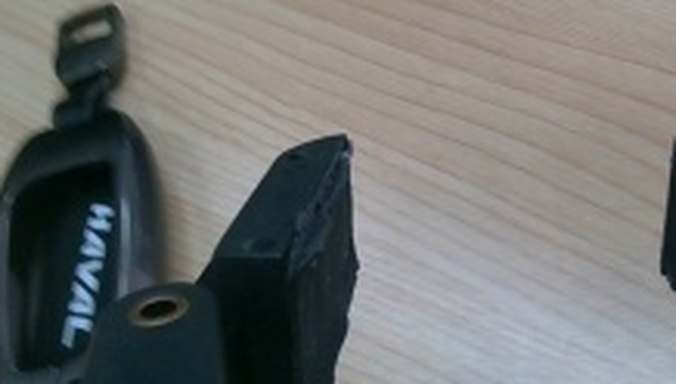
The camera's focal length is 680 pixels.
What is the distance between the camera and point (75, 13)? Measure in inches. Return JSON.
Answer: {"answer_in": 10.2}
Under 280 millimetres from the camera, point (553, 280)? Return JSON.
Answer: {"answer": true}
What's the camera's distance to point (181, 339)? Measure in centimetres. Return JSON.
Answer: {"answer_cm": 6.7}
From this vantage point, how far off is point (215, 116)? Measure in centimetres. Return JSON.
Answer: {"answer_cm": 21.0}
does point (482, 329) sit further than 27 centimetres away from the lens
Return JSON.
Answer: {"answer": false}
